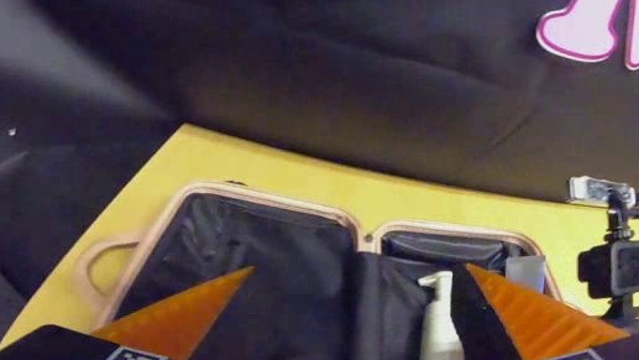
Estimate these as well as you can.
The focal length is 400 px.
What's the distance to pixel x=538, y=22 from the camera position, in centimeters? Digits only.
35.9
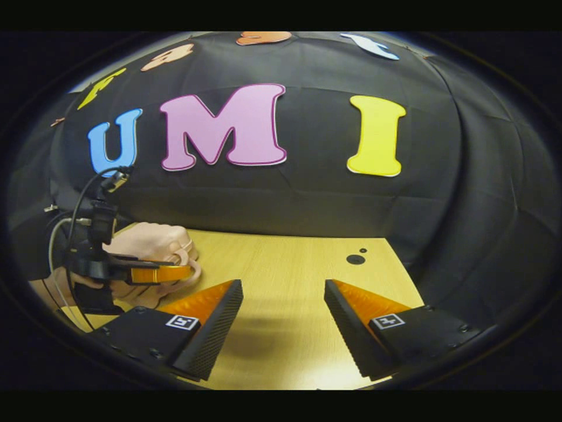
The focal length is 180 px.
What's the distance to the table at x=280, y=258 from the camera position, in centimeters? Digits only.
49.7
